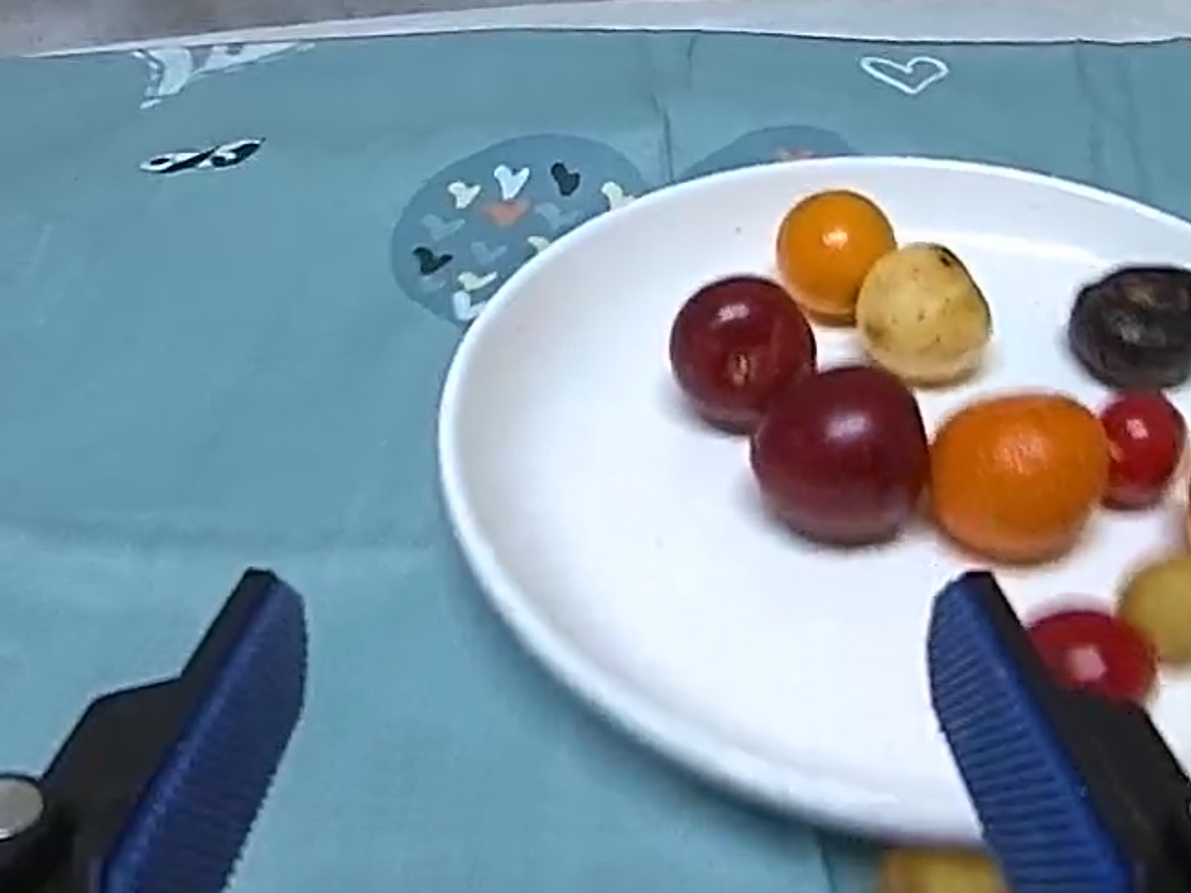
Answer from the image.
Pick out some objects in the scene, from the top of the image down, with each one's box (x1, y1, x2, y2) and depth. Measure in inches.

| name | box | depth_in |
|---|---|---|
| orange fruit | [776, 190, 896, 325] | 13.1 |
| yellow potato | [854, 244, 992, 387] | 11.9 |
| dark red fruit | [669, 275, 817, 430] | 11.3 |
| dark red fruit | [750, 363, 929, 546] | 9.9 |
| small red tomato | [1101, 391, 1189, 509] | 10.1 |
| orange fruit | [927, 393, 1110, 563] | 9.5 |
| small red tomato | [1029, 605, 1158, 705] | 7.8 |

